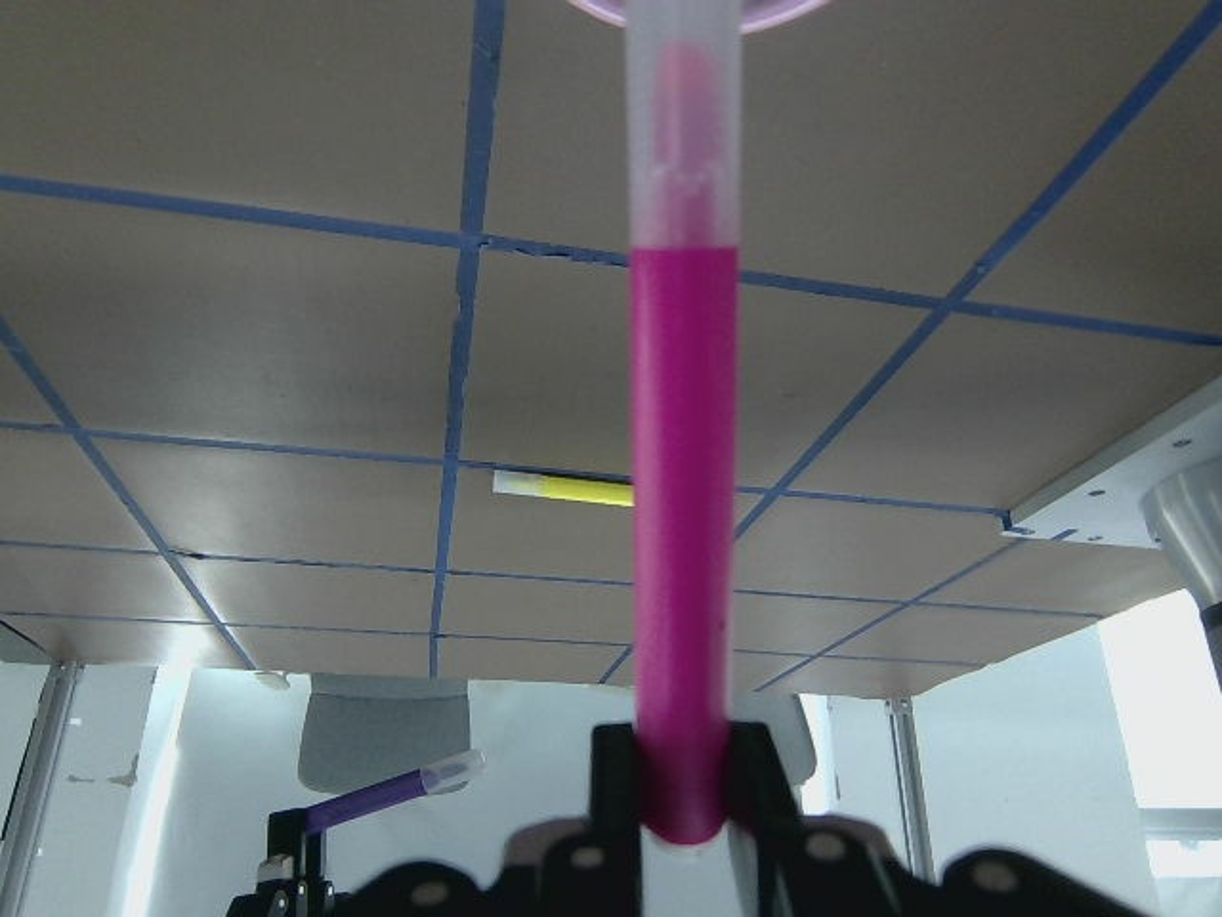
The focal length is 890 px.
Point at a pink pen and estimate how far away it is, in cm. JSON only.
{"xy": [680, 39], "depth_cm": 11.1}
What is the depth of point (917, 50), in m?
0.31
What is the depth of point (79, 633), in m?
1.04
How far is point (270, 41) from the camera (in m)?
0.31
